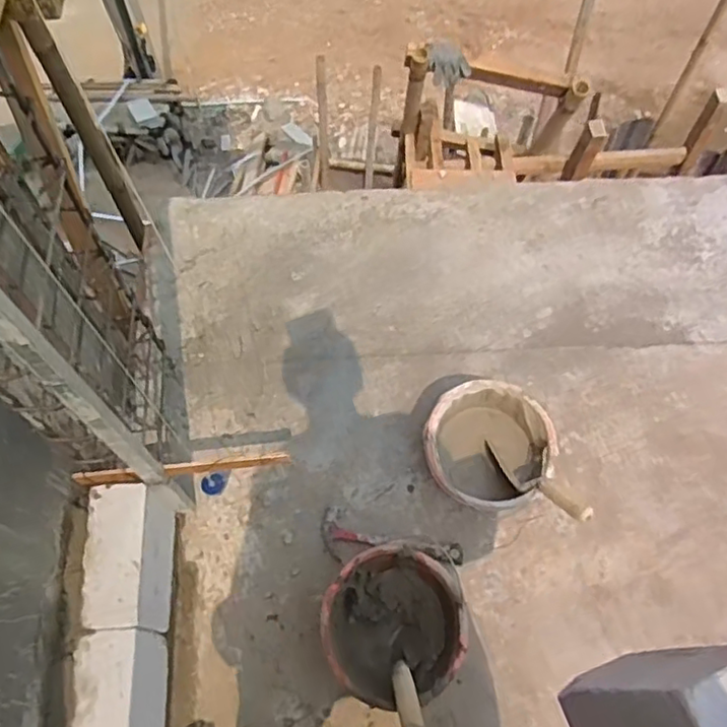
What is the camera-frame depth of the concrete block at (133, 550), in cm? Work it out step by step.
Opposite edges: (131, 485), (123, 629)
True span across the view ≈ 26.8 cm
Span in pixels = √((131 − 123)² + (629 − 485)²) = 144 px
Focal length ≈ 650 px
Depth = focal length × true span ÷ span in pixels = 650 × 26.8 ÷ 144 = 121.0 cm
